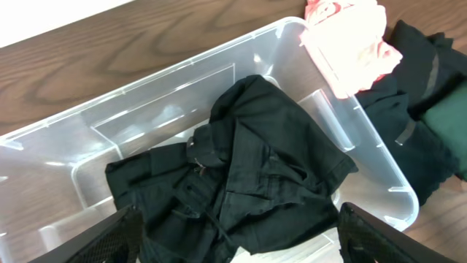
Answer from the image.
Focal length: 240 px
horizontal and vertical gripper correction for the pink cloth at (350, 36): 7.6 inches to the right / 1.6 inches up.
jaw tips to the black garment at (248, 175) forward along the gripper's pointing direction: 6.8 inches.
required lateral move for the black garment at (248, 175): Right.
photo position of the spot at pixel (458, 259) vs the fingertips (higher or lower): Lower.
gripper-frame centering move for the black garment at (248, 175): 0.7 inches to the right / 4.3 inches down.
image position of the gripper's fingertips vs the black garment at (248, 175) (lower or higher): Lower.
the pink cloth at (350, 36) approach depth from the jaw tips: 13.9 inches.
